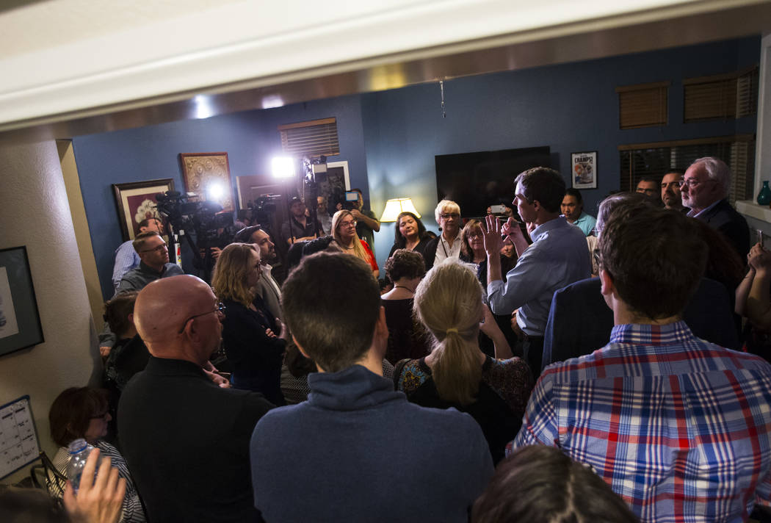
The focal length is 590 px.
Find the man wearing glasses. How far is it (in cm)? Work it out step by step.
Location: (714, 201)
Edges: (693, 162), (745, 259)
Size in the image = √((745 − 693)² + (259 − 162)²) = 110 px
Physical size ≈ 56.9 cm
Depth = focal length × physical size / size in the image = 590 × 56.9 / 110 = 305.2 cm
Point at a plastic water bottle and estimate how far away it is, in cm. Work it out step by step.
Location: (78, 460)
Edges: (75, 493), (82, 438)
Size in the image = √((82 − 75)² + (493 − 438)²) = 55 px
Physical size ≈ 16.0 cm
Depth = focal length × physical size / size in the image = 590 × 16.0 / 55 = 171.6 cm
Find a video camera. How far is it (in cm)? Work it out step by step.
Location: (197, 218)
Edges: (156, 197), (232, 236)
Size in the image = √((232 − 156)² + (236 − 197)²) = 85 px
Physical size ≈ 63.6 cm
Depth = focal length × physical size / size in the image = 590 × 63.6 / 85 = 441.5 cm
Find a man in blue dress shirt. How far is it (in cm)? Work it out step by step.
Location: (535, 258)
Edges: (534, 374), (544, 167)
Size in the image = √((544 − 534)² + (374 − 167)²) = 207 px
Physical size ≈ 93.2 cm
Depth = focal length × physical size / size in the image = 590 × 93.2 / 207 = 265.6 cm
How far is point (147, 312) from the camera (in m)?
1.89
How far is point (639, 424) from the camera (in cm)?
144.4
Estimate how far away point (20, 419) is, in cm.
203.8
